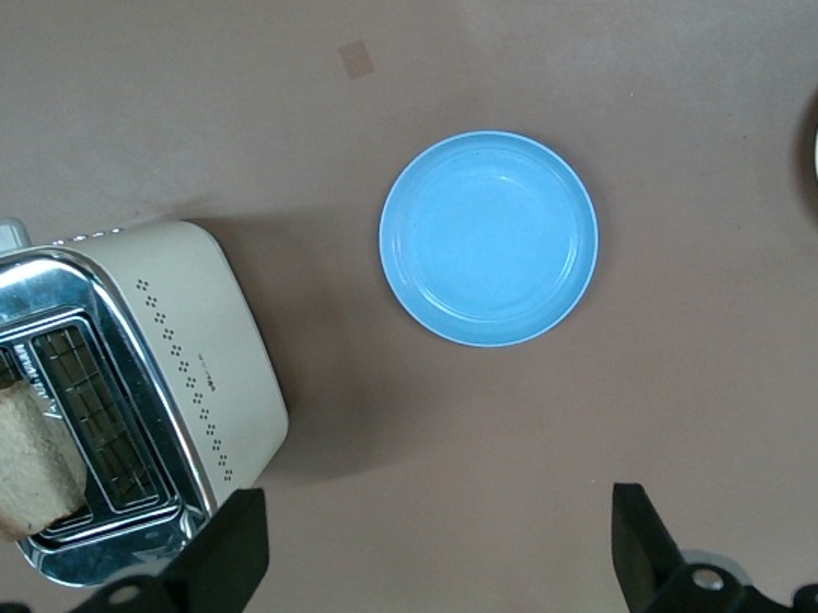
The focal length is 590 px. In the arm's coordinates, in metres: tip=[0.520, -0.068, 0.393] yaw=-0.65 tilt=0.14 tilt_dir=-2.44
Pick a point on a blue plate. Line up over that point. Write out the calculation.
Blue plate: at (487, 229)
Where the gripper would land: (482, 250)
Offset right in the image: about 0.005 m
Offset up in the image: about 0.019 m
Image right, in the arm's axes = (cos(yaw), sin(yaw)) = (cos(-0.65), sin(-0.65)) = (0.796, -0.605)
Image up, in the arm's axes = (-sin(yaw), cos(yaw)) = (0.605, 0.796)
Move = offset right * image right + offset up * image up = 0.005 * (0.796, -0.605) + 0.019 * (0.605, 0.796) = (0.015, 0.012) m
Goal = tip + move = (0.520, -0.068) + (0.015, 0.012) = (0.535, -0.056) m
Length of the move = sqrt(0.015^2 + 0.012^2) = 0.019 m
Lined up before moving (within 0.02 m)? 0.019 < 0.02, so yes
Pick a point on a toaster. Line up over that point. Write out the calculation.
Toaster: at (130, 330)
Where the gripper would land: (482, 250)
Offset right in the image: about -0.234 m
Offset up in the image: about -0.020 m
Image right, in the arm's axes = (cos(yaw), sin(yaw)) = (cos(-0.65), sin(-0.65)) = (0.796, -0.605)
Image up, in the arm's axes = (-sin(yaw), cos(yaw)) = (0.605, 0.796)
Move = offset right * image right + offset up * image up = -0.234 * (0.796, -0.605) + (-0.020) * (0.605, 0.796) = (-0.198, 0.126) m
Goal = tip + move = (0.520, -0.068) + (-0.198, 0.126) = (0.322, 0.058) m
Length of the move = sqrt((-0.198)^2 + 0.126^2) = 0.235 m
Lined up before moving (within 0.02 m)? 0.235 >= 0.02, so no
